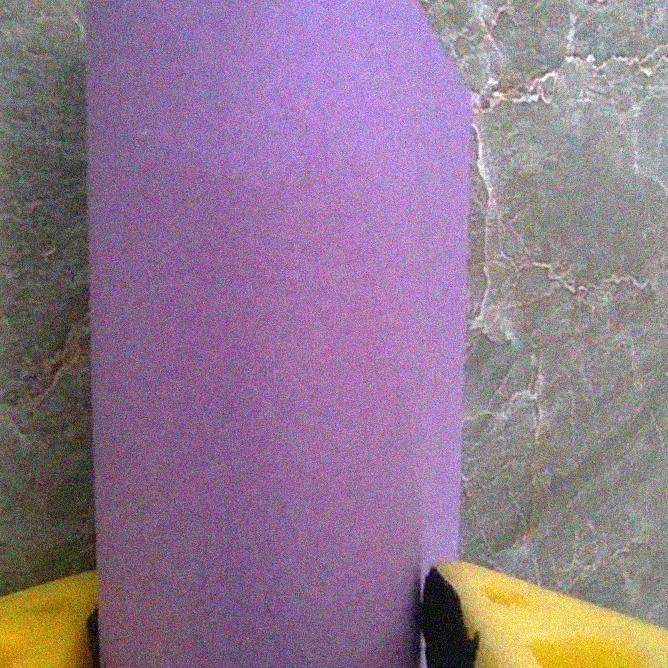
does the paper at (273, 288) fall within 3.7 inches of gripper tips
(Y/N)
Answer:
Y
